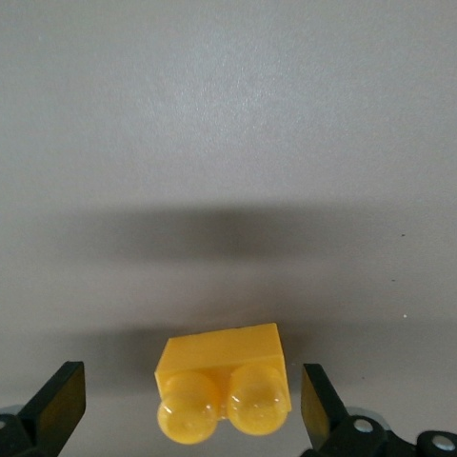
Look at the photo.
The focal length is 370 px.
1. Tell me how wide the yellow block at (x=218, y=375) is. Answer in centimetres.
6
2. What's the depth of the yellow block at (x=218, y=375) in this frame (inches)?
7
